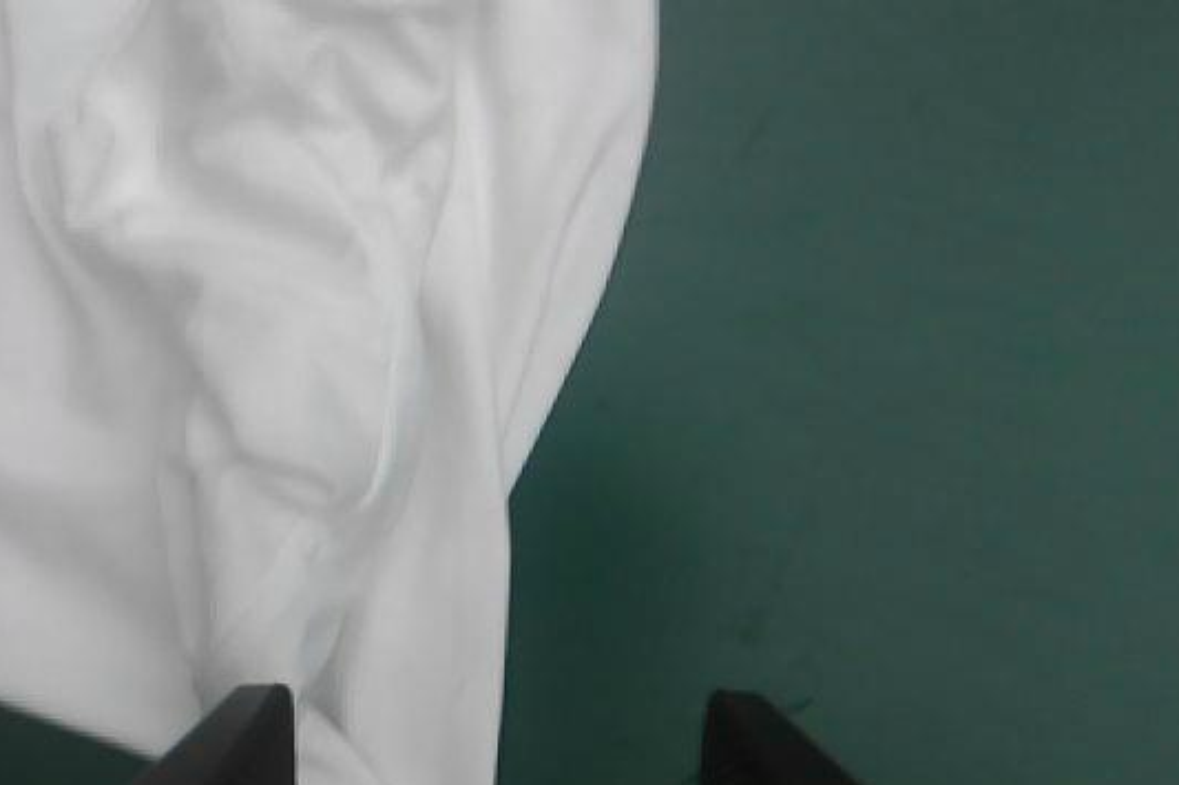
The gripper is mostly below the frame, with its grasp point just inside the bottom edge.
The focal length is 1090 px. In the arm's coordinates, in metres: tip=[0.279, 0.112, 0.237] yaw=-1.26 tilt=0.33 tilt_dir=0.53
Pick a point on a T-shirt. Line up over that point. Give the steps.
T-shirt: pixel (109, 332)
Going straight down, the gripper lands at: (532, 586)
Offset right in the picture ≈ -0.107 m
Offset up in the picture ≈ 0.062 m
Picture right, in the arm's axes = (cos(yaw), sin(yaw)) = (cos(-1.26), sin(-1.26)) = (0.306, -0.952)
Picture up, in the arm's axes = (-sin(yaw), cos(yaw)) = (0.952, 0.306)
Move = offset right × picture right + offset up × picture up = -0.107 × (0.306, -0.952) + 0.062 × (0.952, 0.306) = (0.026, 0.121) m
New position = tip + move = (0.279, 0.112) + (0.026, 0.121) = (0.305, 0.233) m
Length of the move = √(0.026² + 0.121²) = 0.124 m
Lined up to begin with (within 0.02 m)? 0.124 ≥ 0.02, so no
